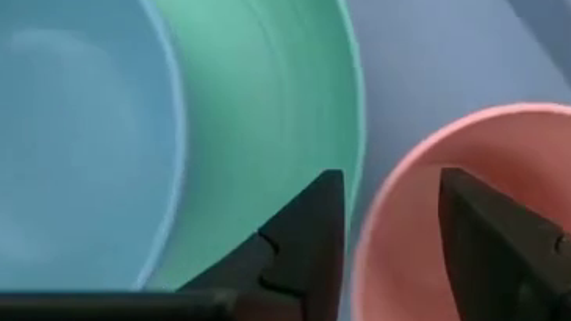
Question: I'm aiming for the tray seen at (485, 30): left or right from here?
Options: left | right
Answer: right

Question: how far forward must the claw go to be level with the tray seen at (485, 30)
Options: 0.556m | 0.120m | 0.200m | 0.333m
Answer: 0.120m

